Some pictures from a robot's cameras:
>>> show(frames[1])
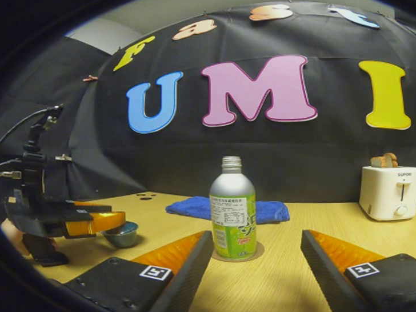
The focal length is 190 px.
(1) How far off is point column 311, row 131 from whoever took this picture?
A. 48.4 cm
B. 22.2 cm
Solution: A
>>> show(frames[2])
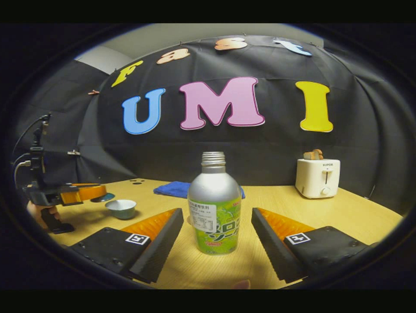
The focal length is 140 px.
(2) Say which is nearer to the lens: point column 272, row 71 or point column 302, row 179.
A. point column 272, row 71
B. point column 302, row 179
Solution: B
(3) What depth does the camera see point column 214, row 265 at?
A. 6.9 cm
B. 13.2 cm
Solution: B
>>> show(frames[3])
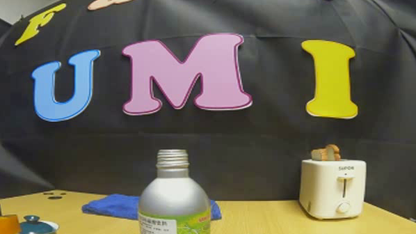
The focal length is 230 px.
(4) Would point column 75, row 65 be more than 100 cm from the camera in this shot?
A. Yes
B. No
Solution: B
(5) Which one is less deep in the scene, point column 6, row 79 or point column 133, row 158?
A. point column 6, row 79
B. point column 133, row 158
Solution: B
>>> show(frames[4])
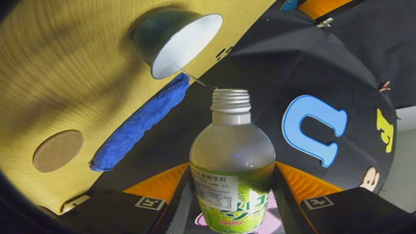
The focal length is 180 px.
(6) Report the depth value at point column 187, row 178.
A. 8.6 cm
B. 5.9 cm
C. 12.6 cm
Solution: C
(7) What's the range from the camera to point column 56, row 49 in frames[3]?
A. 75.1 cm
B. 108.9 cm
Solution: A
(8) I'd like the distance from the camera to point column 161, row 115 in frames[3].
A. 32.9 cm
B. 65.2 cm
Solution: B
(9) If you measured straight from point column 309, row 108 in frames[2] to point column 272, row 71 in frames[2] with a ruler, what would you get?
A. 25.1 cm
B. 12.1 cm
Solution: A
